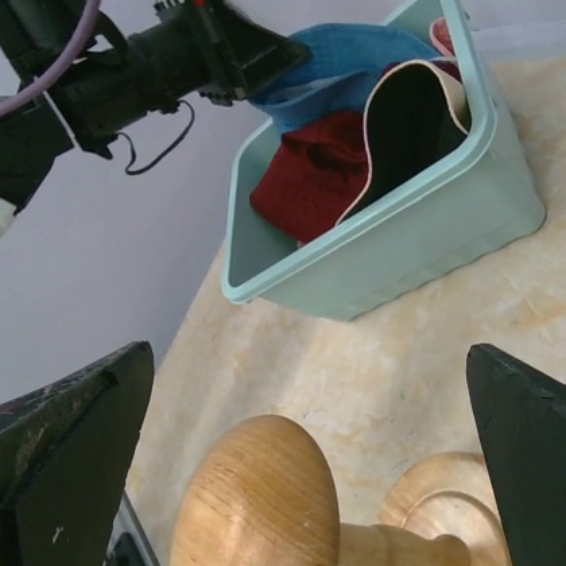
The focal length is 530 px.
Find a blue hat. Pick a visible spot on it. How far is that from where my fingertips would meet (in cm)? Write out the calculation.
Where the fingertips would meet: at (311, 348), depth ≈ 14.9 cm
Blue hat: at (353, 53), depth ≈ 47.5 cm
Forward = object depth − fingertip depth = 47.5 − 14.9 = 32.6 cm
Right of the fingertips ≈ 3.0 cm
Down from the fingertips ≈ -22.2 cm
Distance = √(forward² + right² + down²) = √(32.6² + 3.0² + (-22.2)²) = 39.6 cm
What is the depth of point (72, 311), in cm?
82.9
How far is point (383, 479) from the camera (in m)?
0.466
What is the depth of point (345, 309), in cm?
53.9
